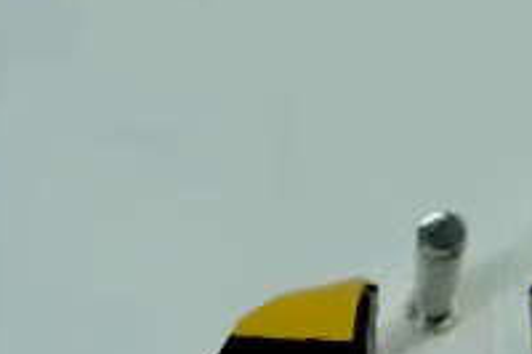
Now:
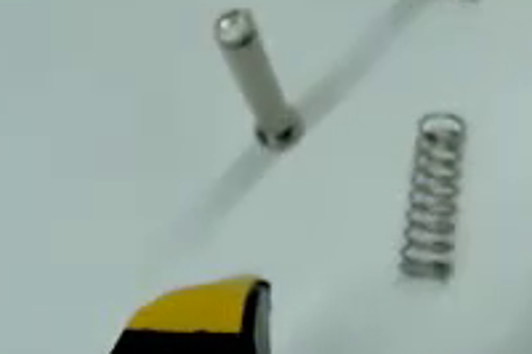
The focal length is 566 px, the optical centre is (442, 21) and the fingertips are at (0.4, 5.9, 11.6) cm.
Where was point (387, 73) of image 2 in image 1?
out of view
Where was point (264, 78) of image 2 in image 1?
[450, 278]
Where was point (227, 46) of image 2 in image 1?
[430, 247]
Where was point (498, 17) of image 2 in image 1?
out of view
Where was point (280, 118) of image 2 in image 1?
[440, 304]
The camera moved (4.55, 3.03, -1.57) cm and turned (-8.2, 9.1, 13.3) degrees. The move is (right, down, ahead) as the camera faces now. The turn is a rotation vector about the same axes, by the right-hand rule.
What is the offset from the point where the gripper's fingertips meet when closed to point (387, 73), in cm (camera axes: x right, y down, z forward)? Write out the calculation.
Same point in image 1: out of view, so can't triangulate
Estimated depth ≈ 20.4 cm
Right of the camera = (x - centre x) × depth / focal length = (387 - 442) × 20.4 / 566 = -2.0 cm
Down from the camera = (y - centre y) × depth / focal length = (73 - 21) × 20.4 / 566 = 1.9 cm
Offset = (right, down, depth) - fingertips = (-2.0, 1.9, 20.4) - (0.4, 5.9, 11.6) = (-2.4, -4.0, 8.8) cm
Between the fingers? no
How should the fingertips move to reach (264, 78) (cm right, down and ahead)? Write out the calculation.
Same point in image 1: (450, 278)
Lens distortion: too large to triangulate
Estimated depth ≈ 15.6 cm
Right of the camera ≈ -5.1 cm
Down from the camera ≈ 1.6 cm
Offset = (right, down, depth) - fingertips = (-5.1, 1.6, 15.6) - (0.4, 5.9, 11.6) = (-5.5, -4.3, 4.0) cm
Between the fingers? no
